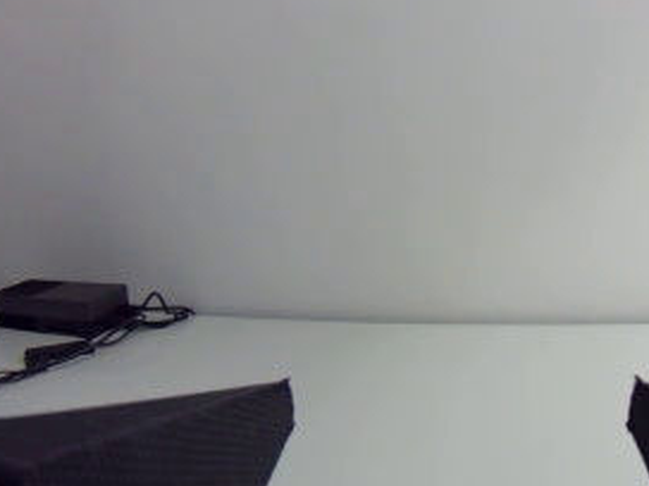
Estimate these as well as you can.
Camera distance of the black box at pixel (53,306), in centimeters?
76.8 cm
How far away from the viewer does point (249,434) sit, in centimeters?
9.6 cm
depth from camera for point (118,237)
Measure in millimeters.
893 mm
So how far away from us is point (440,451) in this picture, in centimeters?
43.3 cm
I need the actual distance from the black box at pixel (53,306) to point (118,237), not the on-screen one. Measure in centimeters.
17.6 cm
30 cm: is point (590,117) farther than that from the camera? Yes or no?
yes
